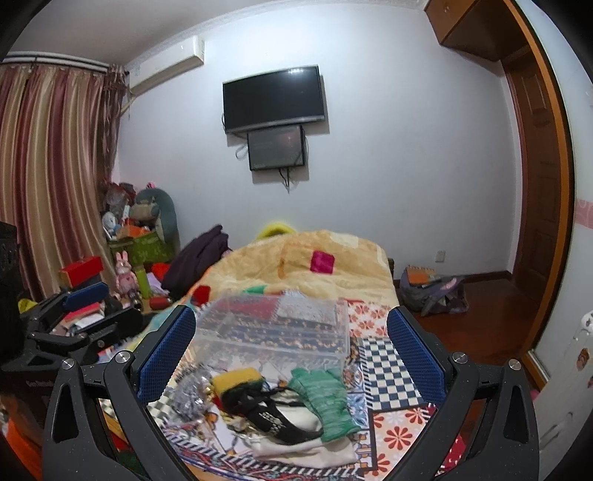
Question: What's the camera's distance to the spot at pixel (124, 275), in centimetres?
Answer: 99.4 centimetres

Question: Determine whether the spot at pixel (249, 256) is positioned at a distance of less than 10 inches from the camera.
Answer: No

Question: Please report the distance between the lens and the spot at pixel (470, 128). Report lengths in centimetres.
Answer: 116.1 centimetres

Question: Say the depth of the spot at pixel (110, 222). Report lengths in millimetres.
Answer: 1555 millimetres

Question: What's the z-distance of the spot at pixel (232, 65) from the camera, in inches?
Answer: 53.3 inches

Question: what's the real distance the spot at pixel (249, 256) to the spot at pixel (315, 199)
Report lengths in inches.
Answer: 32.7 inches

